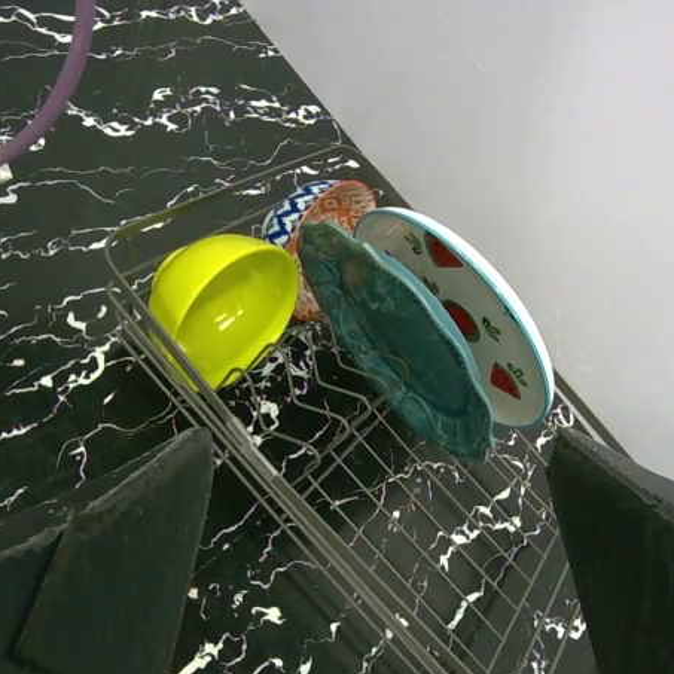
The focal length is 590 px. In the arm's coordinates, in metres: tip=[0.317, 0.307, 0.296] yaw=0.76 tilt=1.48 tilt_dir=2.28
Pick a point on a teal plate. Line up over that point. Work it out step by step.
Teal plate: pixel (389, 326)
Spot straight below the gripper: (145, 624)
Offset right in the picture ≈ 0.112 m
Offset up in the picture ≈ 0.200 m
Picture right, in the arm's axes = (cos(yaw), sin(yaw)) = (cos(0.76), sin(0.76)) = (0.725, 0.689)
Picture up, in the arm's axes = (-sin(yaw), cos(yaw)) = (-0.689, 0.725)
Move = offset right × picture right + offset up × picture up = 0.112 × (0.725, 0.689) + 0.200 × (-0.689, 0.725) = (-0.057, 0.222) m
New position = tip + move = (0.317, 0.307) + (-0.057, 0.222) = (0.260, 0.529) m
Length of the move = √((-0.057)² + 0.222²) = 0.229 m
Lined up before moving (within 0.02 m)? 0.229 ≥ 0.02, so no
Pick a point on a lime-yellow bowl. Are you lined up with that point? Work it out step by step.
Lime-yellow bowl: pixel (223, 296)
Spot straight below the gripper: (145, 624)
Offset right in the picture ≈ -0.006 m (as if seen from straight overhead; perspective puts the point's pixel right of the landing spot)
Offset up in the picture ≈ 0.200 m
Picture right, in the arm's axes = (cos(yaw), sin(yaw)) = (cos(0.76), sin(0.76)) = (0.725, 0.689)
Picture up, in the arm's axes = (-sin(yaw), cos(yaw)) = (-0.689, 0.725)
Move = offset right × picture right + offset up × picture up = -0.006 × (0.725, 0.689) + 0.200 × (-0.689, 0.725) = (-0.142, 0.141) m
New position = tip + move = (0.317, 0.307) + (-0.142, 0.141) = (0.175, 0.448) m
Length of the move = √((-0.142)² + 0.141²) = 0.200 m
Lined up (within 0.02 m)? 0.200 ≥ 0.02, so no
